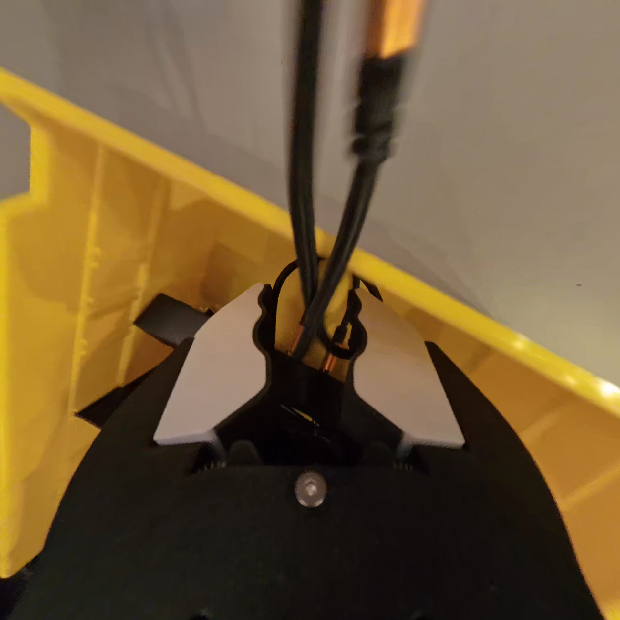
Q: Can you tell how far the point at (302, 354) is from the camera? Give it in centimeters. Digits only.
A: 12.0
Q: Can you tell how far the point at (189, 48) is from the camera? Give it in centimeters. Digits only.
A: 14.0
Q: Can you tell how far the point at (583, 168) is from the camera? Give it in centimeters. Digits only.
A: 12.2
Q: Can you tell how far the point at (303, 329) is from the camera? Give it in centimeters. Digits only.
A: 11.1
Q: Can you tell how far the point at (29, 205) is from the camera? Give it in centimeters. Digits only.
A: 8.0
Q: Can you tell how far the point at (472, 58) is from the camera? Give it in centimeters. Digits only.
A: 11.8
